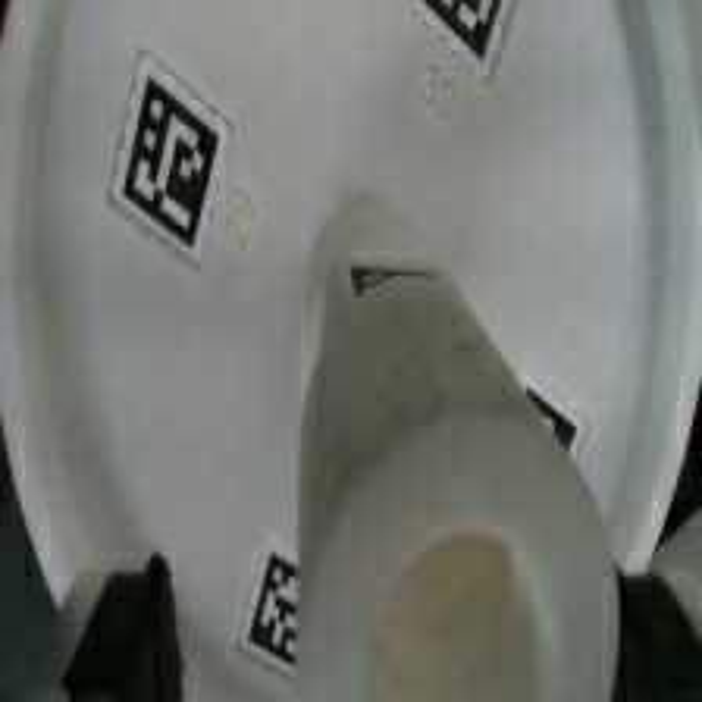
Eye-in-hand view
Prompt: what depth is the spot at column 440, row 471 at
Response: Its depth is about 2.4 inches.

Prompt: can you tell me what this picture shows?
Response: a close view down over a pale, hollow-ended post on a round whitish base with black and white square markers, with dark gripper fingertips at the bottom corners.

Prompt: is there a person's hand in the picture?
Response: no, there isn't one.

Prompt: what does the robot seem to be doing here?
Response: it seems to be lining its gripper up with a pale upright post on a round base.

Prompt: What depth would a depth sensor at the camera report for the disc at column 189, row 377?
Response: The disc at column 189, row 377 sits about 6.0 inches away.

